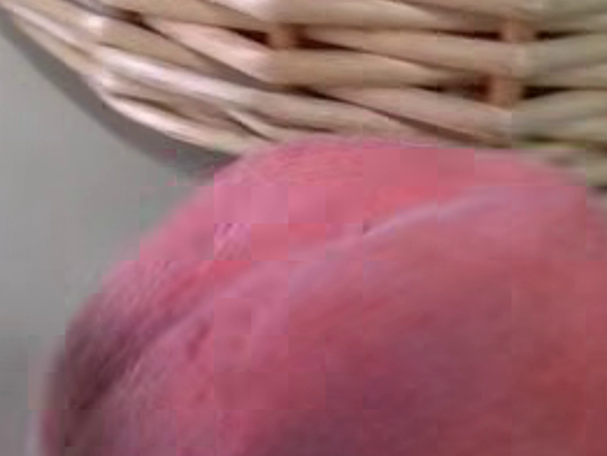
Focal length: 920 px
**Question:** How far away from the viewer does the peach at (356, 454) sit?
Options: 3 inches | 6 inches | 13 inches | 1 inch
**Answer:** 3 inches

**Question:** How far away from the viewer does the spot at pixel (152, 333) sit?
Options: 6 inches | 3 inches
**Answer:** 3 inches

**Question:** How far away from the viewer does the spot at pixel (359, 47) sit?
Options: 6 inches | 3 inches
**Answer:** 6 inches

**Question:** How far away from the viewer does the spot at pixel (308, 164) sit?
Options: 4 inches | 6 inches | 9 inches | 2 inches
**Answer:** 4 inches

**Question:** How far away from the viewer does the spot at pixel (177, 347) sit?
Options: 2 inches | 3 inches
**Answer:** 3 inches

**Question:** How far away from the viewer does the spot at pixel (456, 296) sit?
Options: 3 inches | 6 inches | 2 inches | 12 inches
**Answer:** 3 inches

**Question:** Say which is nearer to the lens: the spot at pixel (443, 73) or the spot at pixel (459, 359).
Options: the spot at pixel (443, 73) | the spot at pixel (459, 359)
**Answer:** the spot at pixel (459, 359)

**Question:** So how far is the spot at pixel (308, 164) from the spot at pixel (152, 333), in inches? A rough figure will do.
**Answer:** 1 inch

